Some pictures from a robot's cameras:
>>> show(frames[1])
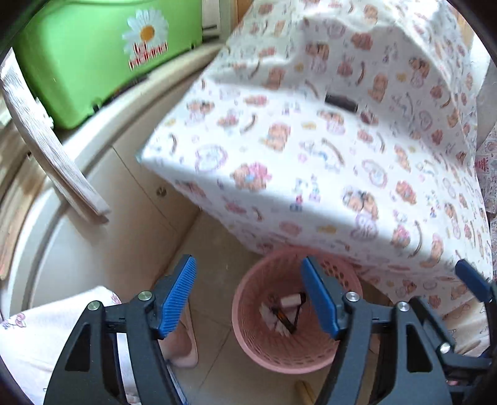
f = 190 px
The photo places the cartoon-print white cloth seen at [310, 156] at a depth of 17.0 centimeters.
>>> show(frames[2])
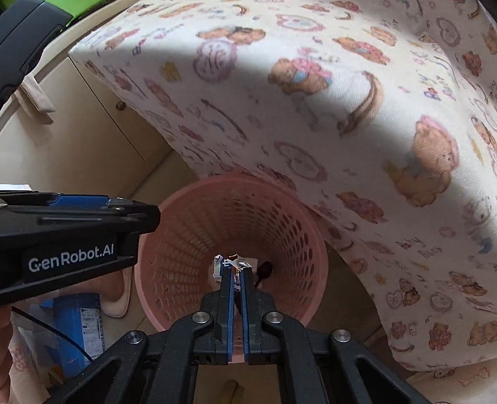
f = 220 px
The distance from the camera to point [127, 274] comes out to 42.6 centimeters.
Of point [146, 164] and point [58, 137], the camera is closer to point [58, 137].
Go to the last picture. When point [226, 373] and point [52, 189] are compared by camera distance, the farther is point [226, 373].
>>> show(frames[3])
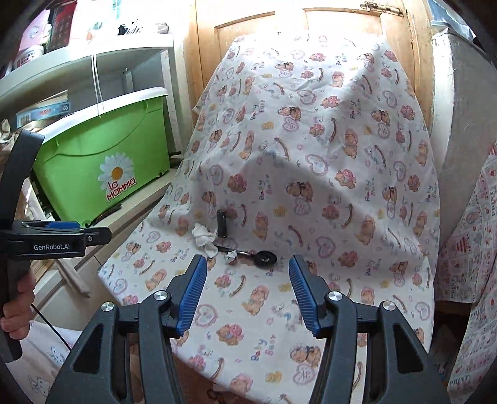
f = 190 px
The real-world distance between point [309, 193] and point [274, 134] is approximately 9.5 centimeters.
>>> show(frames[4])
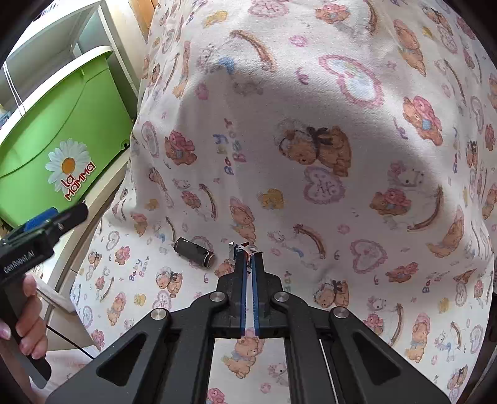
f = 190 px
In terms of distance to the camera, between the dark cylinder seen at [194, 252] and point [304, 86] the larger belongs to the dark cylinder seen at [194, 252].
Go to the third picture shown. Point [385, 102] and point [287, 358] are 41.0 centimeters apart.
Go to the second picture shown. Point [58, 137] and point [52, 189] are 10.5 centimeters apart.
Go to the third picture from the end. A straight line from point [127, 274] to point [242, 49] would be 50.1 centimeters long.
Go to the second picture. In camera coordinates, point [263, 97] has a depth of 8.2 centimeters.
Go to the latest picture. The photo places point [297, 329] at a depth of 5.7 centimeters.
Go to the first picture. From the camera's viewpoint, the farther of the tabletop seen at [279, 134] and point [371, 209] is the tabletop seen at [279, 134].
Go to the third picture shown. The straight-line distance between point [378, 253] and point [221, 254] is 25.3 centimeters.
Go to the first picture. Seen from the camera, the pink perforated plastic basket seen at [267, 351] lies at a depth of 29.4 centimeters.
